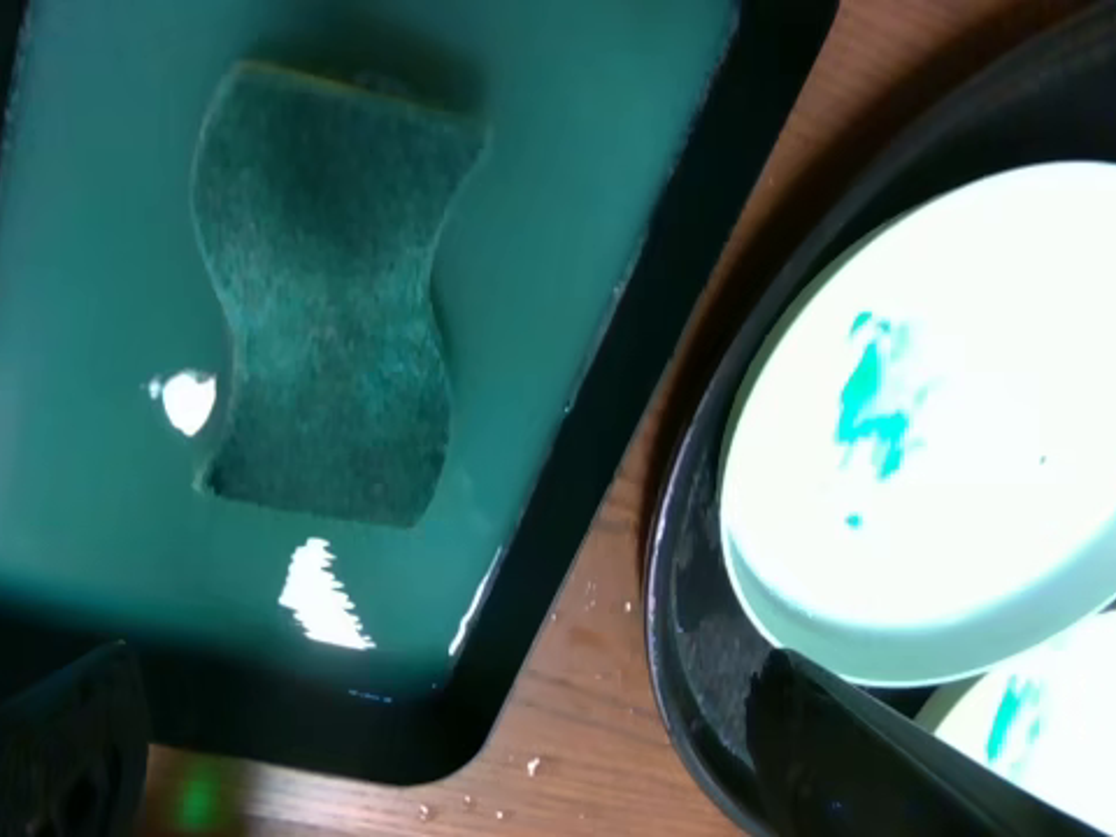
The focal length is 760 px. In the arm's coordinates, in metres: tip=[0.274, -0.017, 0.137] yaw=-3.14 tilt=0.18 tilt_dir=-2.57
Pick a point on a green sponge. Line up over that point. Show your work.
Green sponge: at (333, 163)
Spot straight below the gripper: (378, 381)
Error right in the picture ≈ -0.010 m
Error up in the picture ≈ 0.059 m
Picture right, in the arm's axes = (cos(yaw), sin(yaw)) = (cos(-3.14), sin(-3.14)) = (-1.000, -0.002)
Picture up, in the arm's axes = (-sin(yaw), cos(yaw)) = (0.002, -1.000)
Move = error right · picture right + error up · picture up = -0.010 · (-1.000, -0.002) + 0.059 · (0.002, -1.000) = (0.010, -0.059) m
Target = tip + move = (0.274, -0.017) + (0.010, -0.059) = (0.284, -0.076) m
Length of the move = √(0.010² + (-0.059)²) = 0.060 m
Already lined up (within 0.02 m)? 0.060 ≥ 0.02, so no
